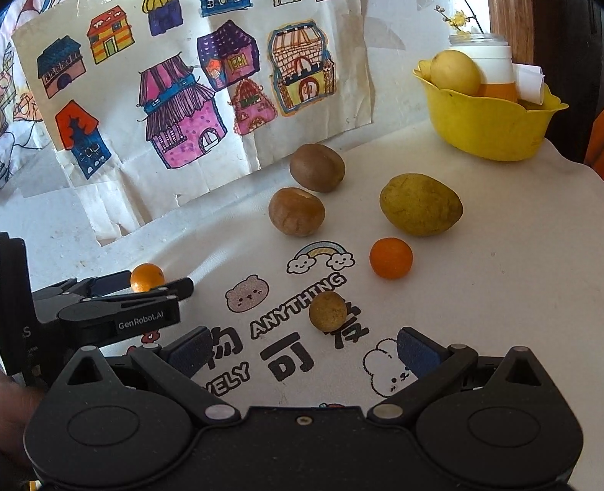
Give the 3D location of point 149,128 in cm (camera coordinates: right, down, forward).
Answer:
(-14.9, -11.7, 23.7)

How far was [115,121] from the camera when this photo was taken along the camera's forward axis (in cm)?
21.3

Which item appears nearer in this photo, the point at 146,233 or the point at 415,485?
the point at 415,485

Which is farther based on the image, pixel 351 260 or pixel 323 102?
pixel 323 102

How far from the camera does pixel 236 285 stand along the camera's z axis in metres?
0.25

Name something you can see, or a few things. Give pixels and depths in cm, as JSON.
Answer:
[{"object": "green-yellow fruit", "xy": [420, 204], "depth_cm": 21.4}, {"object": "yellow fruit", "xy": [454, 72], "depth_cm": 23.0}, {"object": "yellow bowl", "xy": [488, 123], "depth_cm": 24.7}, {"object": "small brown-yellow fruit", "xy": [327, 310], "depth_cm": 19.0}, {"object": "white jar", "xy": [488, 61], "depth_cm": 22.5}]

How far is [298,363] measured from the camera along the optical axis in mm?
189

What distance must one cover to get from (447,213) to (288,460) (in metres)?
0.22

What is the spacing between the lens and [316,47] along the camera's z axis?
0.27 meters

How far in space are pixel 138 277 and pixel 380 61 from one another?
1.283 feet

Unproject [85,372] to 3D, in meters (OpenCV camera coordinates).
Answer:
(-0.067, 0.038, 0.063)

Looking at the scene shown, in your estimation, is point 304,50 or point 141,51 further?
point 304,50

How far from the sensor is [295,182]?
1.107ft

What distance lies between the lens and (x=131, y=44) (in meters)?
0.18

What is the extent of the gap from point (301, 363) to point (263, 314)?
0.05m

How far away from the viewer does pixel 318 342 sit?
19.7cm

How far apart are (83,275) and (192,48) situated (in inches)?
11.21

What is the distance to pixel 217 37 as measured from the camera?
213mm
